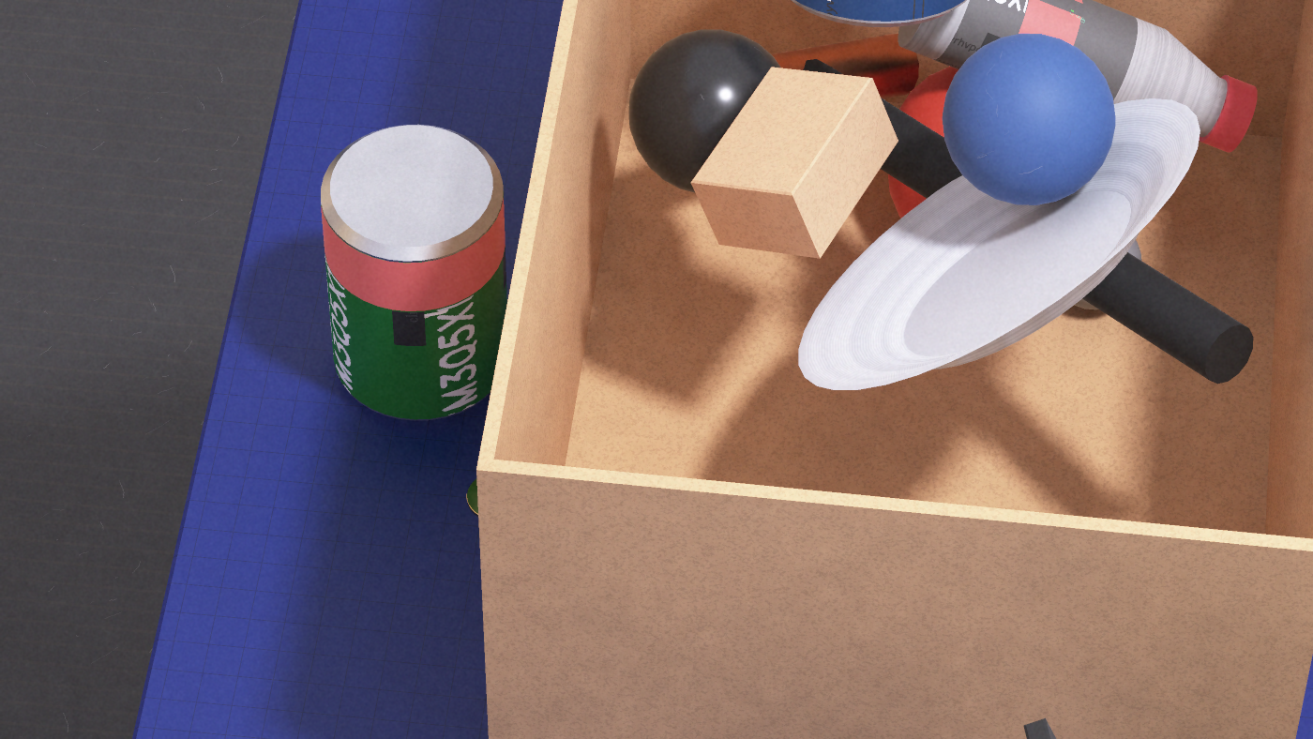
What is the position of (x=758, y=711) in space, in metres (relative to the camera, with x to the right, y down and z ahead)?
(0.038, 0.127, 1.654)

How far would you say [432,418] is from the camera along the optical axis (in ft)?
6.074

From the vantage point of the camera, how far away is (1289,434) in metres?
1.734

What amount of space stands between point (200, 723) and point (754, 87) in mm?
334

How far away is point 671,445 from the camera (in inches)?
72.63

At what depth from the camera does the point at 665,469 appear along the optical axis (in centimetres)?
183.7

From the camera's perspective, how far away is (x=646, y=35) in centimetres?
195.4

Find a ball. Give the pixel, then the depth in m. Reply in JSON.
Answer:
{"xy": [692, 98], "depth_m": 1.758}

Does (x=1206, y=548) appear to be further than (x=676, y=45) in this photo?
No

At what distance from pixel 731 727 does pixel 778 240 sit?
19.5cm

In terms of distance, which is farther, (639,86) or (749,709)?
(639,86)

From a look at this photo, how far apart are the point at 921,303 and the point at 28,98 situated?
120.0 centimetres

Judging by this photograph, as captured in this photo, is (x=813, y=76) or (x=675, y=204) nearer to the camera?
(x=813, y=76)

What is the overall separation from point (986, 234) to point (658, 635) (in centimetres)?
23.5

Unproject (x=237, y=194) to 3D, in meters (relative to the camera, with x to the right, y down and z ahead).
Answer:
(-0.261, -0.109, 2.763)

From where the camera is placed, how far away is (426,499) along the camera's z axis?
183.0 centimetres

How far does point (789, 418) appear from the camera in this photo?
1854mm

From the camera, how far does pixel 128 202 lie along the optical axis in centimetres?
275.9
